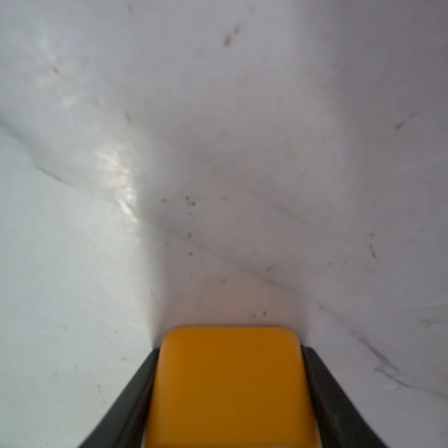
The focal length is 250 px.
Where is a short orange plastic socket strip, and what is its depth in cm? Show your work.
Position in the image: (232, 397)
Edges: (154, 387), (307, 387)
Size in the image = 307 - 154 = 153 px
Real size ≈ 4.6 cm
Distance = focal length * real size / size in the image = 250 * 4.6 / 153 = 7.5 cm
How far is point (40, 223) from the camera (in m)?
0.063
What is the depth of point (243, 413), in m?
0.070
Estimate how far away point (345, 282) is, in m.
0.078
